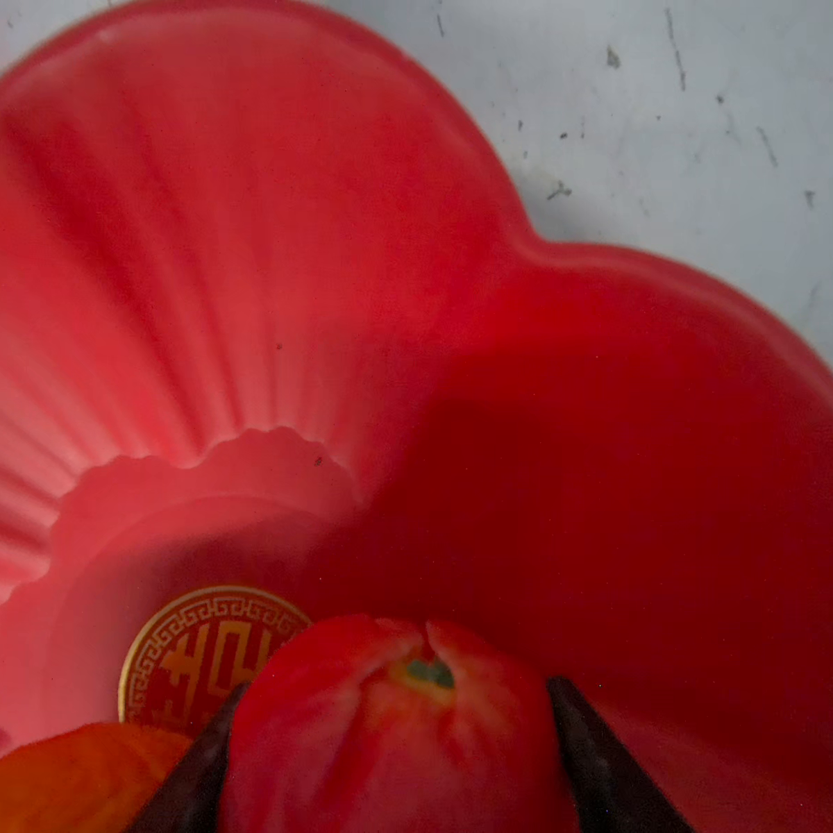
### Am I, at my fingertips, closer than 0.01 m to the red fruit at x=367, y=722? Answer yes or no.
No.

